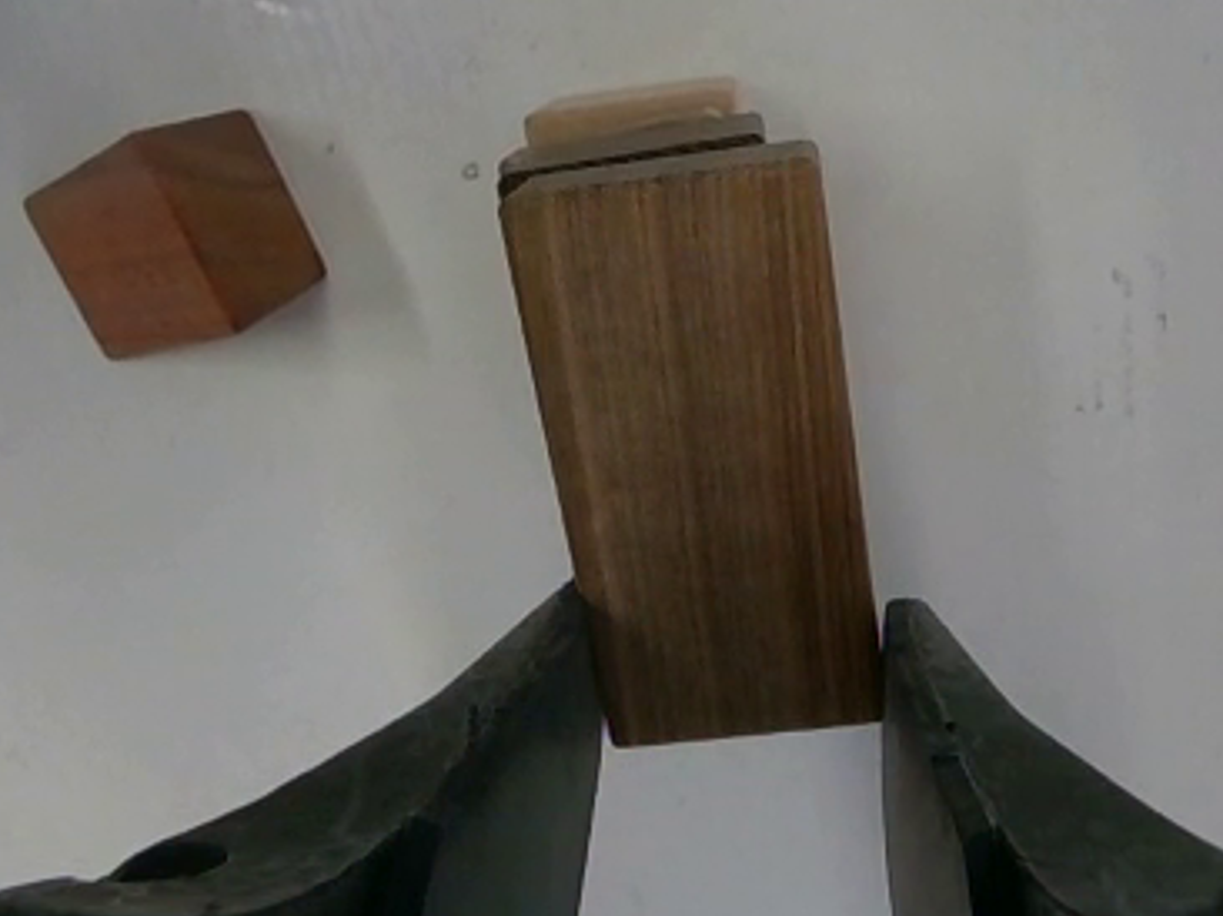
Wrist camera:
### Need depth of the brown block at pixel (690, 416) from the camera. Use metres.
0.129 m

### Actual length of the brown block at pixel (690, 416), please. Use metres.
0.061 m

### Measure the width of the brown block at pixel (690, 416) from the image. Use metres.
0.030 m

